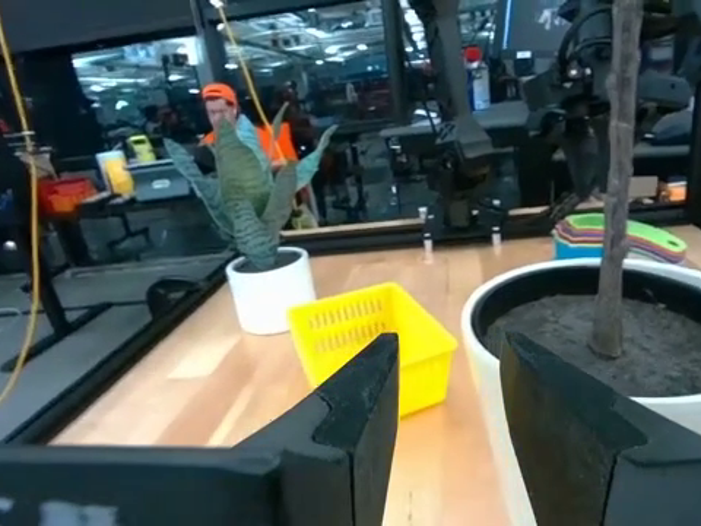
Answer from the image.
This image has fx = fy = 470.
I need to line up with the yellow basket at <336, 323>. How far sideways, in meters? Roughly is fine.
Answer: 0.08 left
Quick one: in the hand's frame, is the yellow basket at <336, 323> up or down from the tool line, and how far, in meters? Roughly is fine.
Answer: 0.16 down
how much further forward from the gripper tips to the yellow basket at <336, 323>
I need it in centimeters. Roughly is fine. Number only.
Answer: 33
